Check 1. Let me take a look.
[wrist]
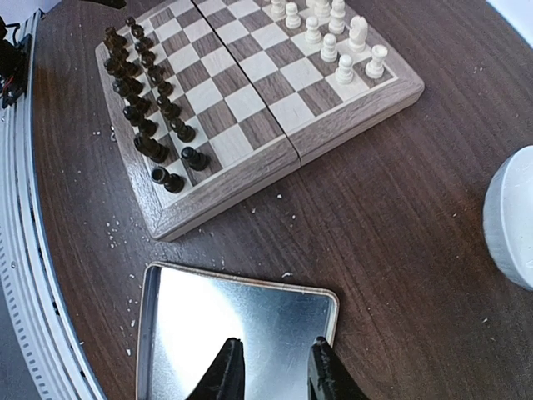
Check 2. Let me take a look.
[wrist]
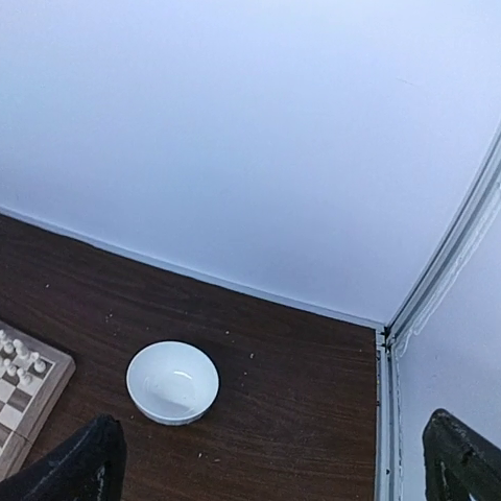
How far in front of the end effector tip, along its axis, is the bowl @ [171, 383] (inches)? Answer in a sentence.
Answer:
That'd be 11.1 inches.
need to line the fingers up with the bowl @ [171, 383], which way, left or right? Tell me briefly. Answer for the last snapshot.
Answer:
The bowl @ [171, 383]? left.
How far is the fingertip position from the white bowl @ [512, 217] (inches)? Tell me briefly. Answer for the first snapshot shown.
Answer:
roughly 9.7 inches
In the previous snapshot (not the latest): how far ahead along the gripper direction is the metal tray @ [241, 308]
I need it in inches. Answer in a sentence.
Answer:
It's 4.2 inches.
